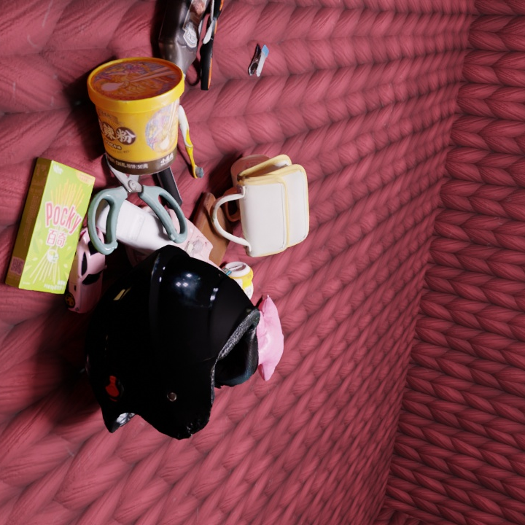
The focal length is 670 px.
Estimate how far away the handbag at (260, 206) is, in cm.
114.9
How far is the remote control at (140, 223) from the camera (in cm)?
94.0
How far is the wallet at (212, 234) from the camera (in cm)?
115.9
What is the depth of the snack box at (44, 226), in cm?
82.0
